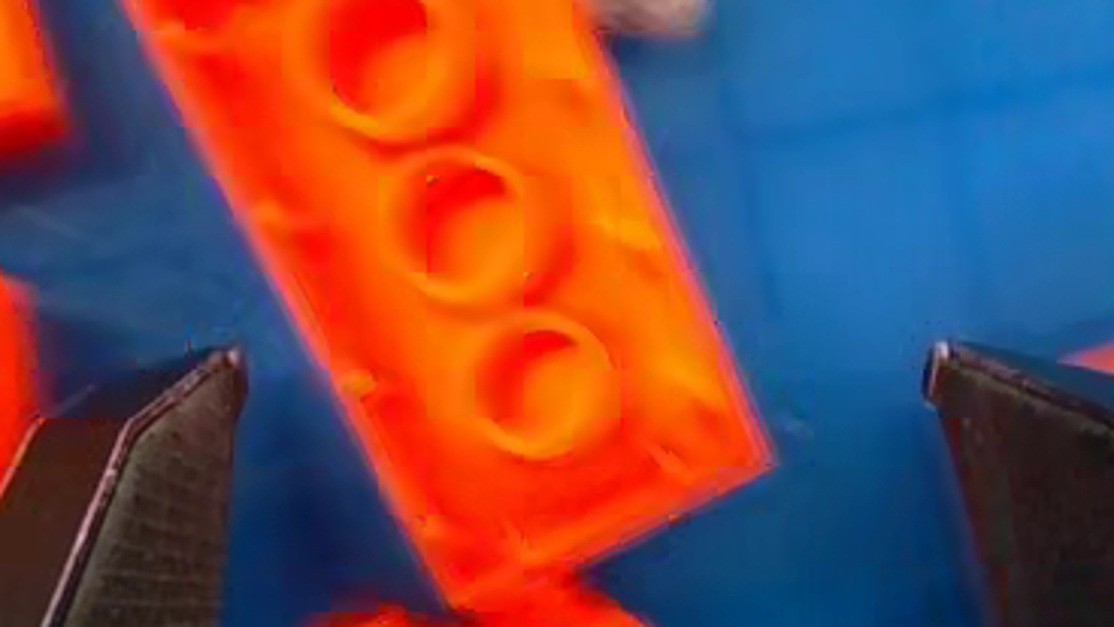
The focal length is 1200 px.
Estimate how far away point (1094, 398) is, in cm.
8.2
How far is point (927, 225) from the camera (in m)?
0.137
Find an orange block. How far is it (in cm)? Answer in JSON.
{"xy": [382, 65], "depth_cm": 10.5}
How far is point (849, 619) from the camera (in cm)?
13.0
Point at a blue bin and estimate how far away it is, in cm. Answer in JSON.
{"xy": [1042, 77], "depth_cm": 14.1}
